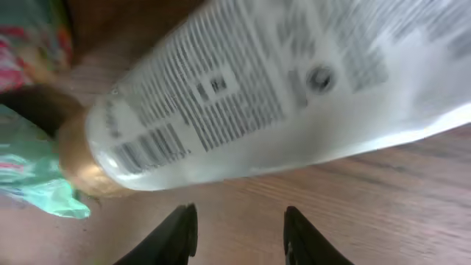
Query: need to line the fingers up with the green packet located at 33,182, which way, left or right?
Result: left
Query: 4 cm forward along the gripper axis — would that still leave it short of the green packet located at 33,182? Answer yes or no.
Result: Yes
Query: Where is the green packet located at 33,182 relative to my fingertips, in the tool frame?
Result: Left by 13.2 cm / down by 2.4 cm / forward by 5.5 cm
